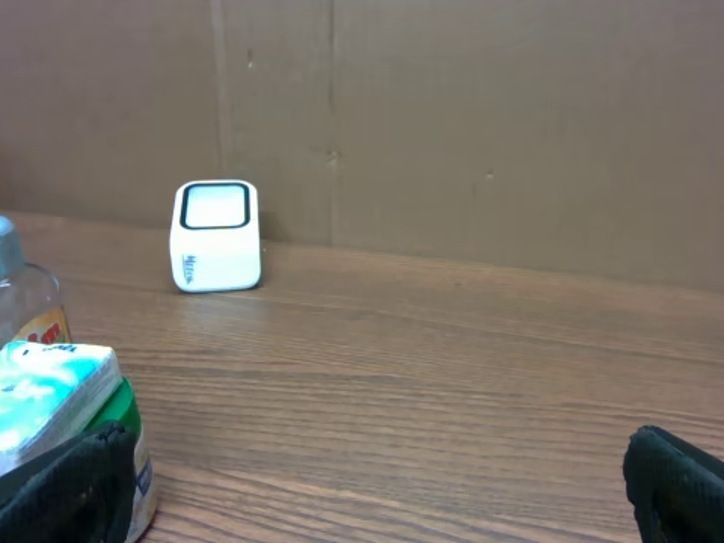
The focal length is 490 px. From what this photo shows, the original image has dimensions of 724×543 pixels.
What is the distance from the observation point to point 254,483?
12.24 inches

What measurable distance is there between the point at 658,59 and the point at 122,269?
0.62 metres

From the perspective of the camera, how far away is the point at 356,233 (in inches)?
25.28

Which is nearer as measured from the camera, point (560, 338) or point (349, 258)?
point (560, 338)

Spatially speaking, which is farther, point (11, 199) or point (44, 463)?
point (11, 199)

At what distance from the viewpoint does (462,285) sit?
55.9cm

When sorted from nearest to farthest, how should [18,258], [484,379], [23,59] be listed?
[18,258]
[484,379]
[23,59]

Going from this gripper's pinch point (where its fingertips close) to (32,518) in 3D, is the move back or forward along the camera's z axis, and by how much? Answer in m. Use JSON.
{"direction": "back", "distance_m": 0.023}

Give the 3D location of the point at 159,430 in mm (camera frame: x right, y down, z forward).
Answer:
(-141, 111, 351)

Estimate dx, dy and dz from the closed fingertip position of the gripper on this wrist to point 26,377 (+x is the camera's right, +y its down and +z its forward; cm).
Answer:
(-15.8, 1.4, 13.6)

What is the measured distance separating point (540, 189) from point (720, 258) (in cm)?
22.6

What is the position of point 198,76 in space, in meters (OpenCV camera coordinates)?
(-0.197, -0.237, 0.603)

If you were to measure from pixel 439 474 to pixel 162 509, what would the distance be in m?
0.17

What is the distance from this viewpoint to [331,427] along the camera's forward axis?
1.163ft

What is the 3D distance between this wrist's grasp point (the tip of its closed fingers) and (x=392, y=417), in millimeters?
280

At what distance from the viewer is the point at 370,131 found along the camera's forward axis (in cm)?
58.2

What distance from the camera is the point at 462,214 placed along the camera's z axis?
0.60 meters

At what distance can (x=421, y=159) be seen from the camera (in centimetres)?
58.1

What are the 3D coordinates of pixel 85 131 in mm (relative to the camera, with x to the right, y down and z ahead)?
(-369, -187, 675)

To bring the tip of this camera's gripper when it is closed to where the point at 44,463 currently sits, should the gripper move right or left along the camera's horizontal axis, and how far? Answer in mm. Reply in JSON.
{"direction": "left", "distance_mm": 54}

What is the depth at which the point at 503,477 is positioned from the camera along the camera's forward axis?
31.4cm

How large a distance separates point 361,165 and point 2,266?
1.348 feet

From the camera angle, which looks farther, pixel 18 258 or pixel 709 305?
pixel 709 305

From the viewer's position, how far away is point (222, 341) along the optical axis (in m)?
0.45

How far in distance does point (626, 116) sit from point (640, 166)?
58mm

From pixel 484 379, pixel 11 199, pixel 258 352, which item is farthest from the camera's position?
pixel 11 199

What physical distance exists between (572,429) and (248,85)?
50.9 cm
